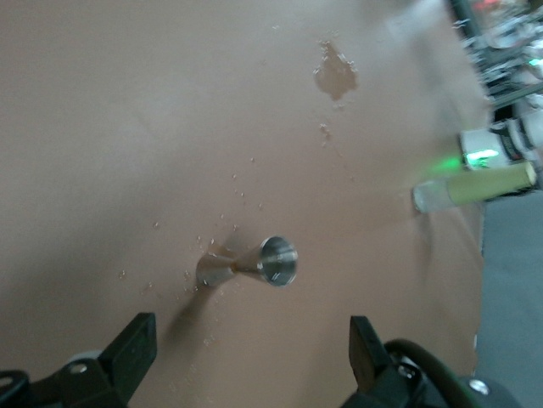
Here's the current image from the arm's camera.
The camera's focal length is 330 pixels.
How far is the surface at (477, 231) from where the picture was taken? 1076 millimetres
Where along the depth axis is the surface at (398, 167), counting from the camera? 786 millimetres
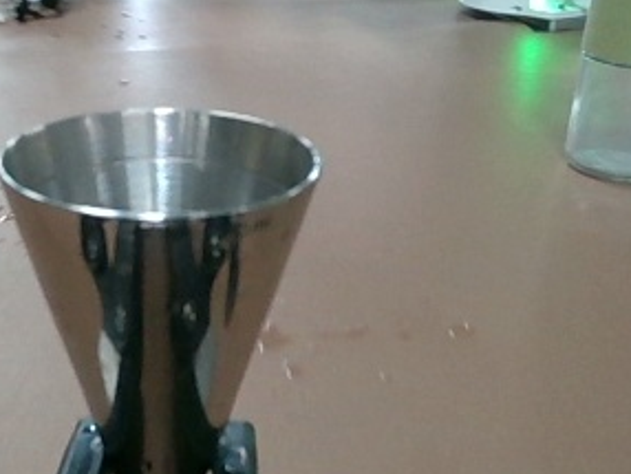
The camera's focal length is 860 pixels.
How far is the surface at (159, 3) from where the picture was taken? 1129 millimetres
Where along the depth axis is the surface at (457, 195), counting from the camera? 595 millimetres
